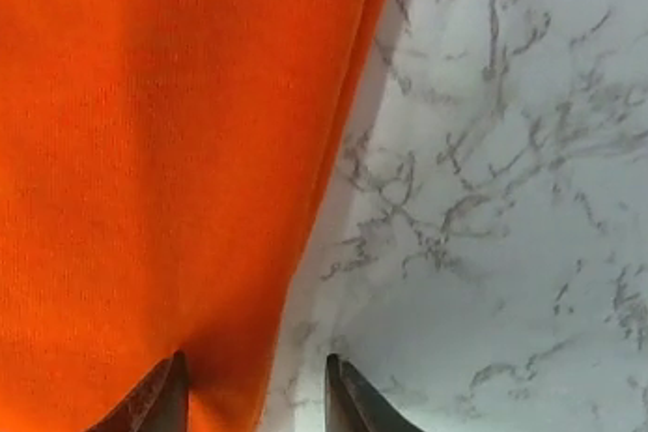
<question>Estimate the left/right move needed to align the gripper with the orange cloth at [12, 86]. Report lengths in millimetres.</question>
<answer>left 45 millimetres</answer>
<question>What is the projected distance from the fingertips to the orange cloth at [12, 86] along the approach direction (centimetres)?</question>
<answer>3.5 centimetres</answer>
